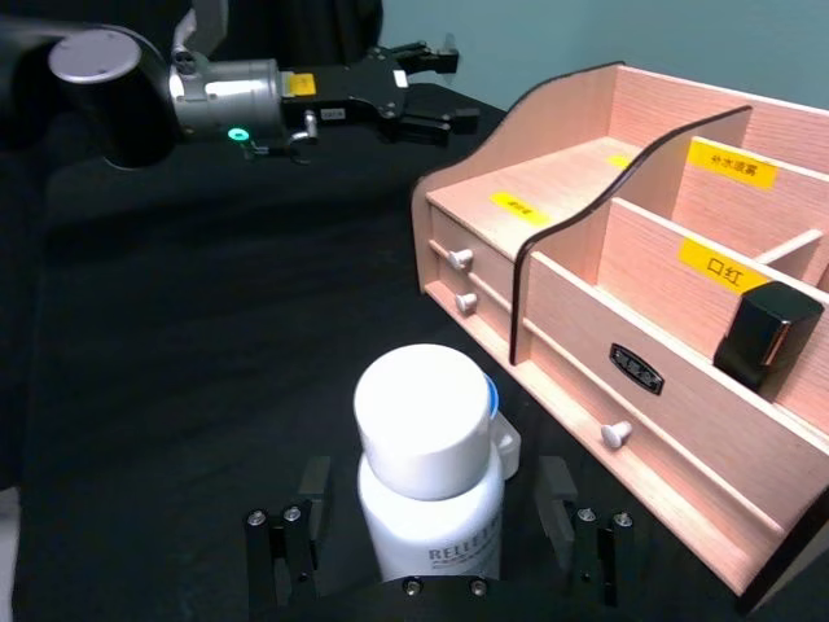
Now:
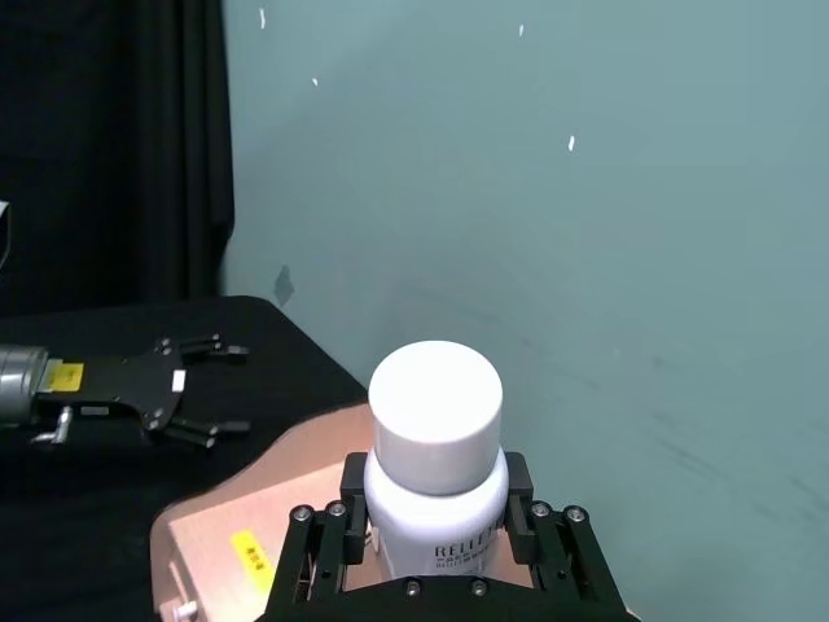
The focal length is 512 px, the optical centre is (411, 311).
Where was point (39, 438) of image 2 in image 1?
[294, 138]
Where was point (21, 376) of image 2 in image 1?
[267, 81]
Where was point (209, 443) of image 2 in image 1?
[445, 127]
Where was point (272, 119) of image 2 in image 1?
out of view
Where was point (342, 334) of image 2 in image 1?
[526, 83]
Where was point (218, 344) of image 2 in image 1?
[426, 49]
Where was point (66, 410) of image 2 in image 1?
[309, 113]
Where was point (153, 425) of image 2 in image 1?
[390, 114]
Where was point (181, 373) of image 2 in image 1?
[401, 73]
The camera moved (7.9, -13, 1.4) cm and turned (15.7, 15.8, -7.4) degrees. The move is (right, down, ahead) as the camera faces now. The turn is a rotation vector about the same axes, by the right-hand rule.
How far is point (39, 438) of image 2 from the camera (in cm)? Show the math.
Same point in image 1: (294, 138)
Lens distortion: small
Without the rotation = (294, 138) rotated by (-15.7, -15.8, 7.4) degrees = (159, 252)
Parallax in y = 252 - 438 = -186 px
Pixels from centre = 252 - 311 = -59 px
Depth = (focal length * move down - pixels from centre * move ahead) / parallax = (512 * (-13) - (-59) * 1.4) / (-186) = (-6656 - (-82.6)) / (-186) = -6573.4 / (-186) = 35.3 cm
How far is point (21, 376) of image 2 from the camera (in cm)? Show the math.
Same point in image 1: (267, 81)
Lens distortion: small
Without the rotation = (267, 81) rotated by (-15.7, -15.8, 7.4) degrees = (143, 193)
Parallax in y = 193 - 376 = -183 px
Pixels from centre = 193 - 311 = -118 px
Depth = (focal length * move down - pixels from centre * move ahead) / parallax = (512 * (-13) - (-118) * 1.4) / (-183) = (-6656 - (-165.2)) / (-183) = -6490.8 / (-183) = 35.5 cm
